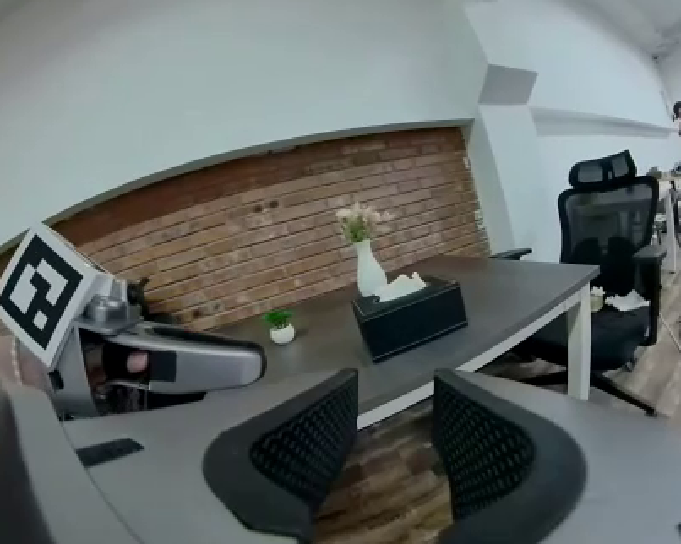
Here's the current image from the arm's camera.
Who's closer to the camera, the spot at pixel (555,232) or the spot at pixel (232,58)? -> spot at pixel (232,58)
Who's closer to the camera, the spot at pixel (272,198) or the spot at pixel (509,340)? -> spot at pixel (509,340)
What depth does the camera see the spot at pixel (521,117) at in mm? -> 1040
